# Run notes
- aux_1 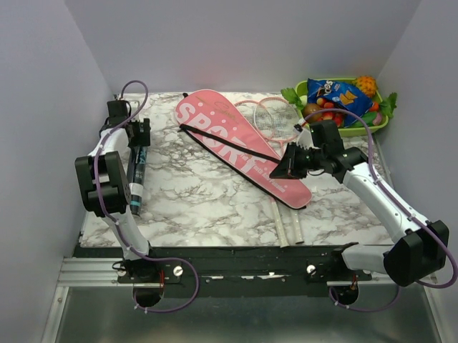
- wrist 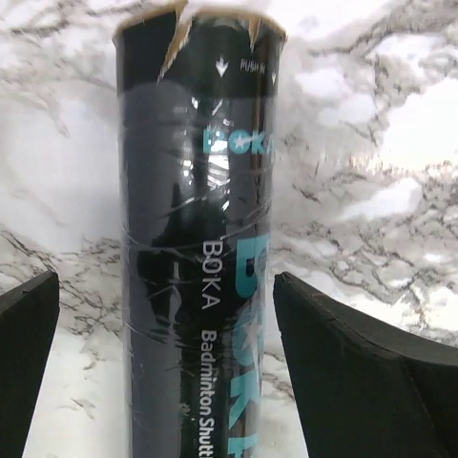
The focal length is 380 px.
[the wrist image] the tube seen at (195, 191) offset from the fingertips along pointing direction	1.3 centimetres
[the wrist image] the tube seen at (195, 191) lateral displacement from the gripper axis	Right: 1.1 centimetres
